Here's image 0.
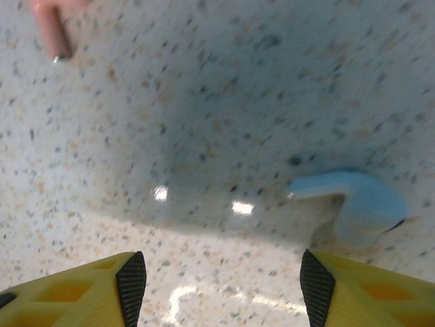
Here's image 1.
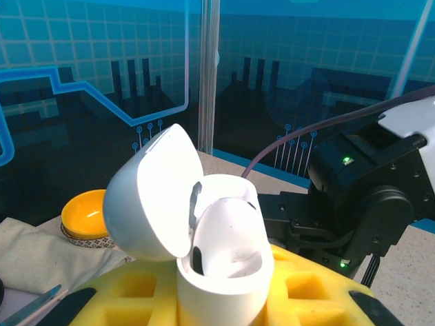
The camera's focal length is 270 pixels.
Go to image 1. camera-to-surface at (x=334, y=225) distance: 0.202 metres
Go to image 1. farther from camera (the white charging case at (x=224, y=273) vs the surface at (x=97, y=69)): The surface at (x=97, y=69)
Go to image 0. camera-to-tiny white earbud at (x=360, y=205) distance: 0.085 metres
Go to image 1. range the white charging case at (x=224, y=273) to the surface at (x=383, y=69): 0.678 metres
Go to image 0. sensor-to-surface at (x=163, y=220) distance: 0.106 metres
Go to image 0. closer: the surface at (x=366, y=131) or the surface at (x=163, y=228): The surface at (x=366, y=131)
